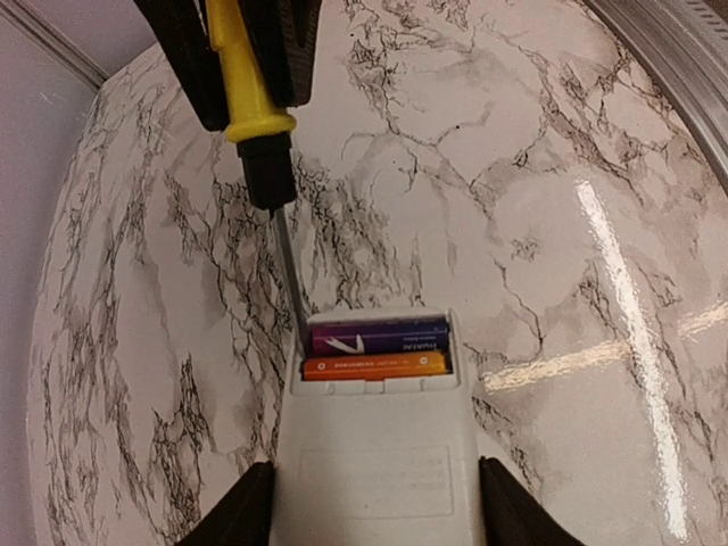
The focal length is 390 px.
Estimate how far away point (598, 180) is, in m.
0.198
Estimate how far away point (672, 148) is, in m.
0.186
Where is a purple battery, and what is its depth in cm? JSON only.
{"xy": [423, 334], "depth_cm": 11.8}
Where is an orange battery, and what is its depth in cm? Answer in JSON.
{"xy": [403, 364], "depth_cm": 11.2}
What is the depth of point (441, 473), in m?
0.084
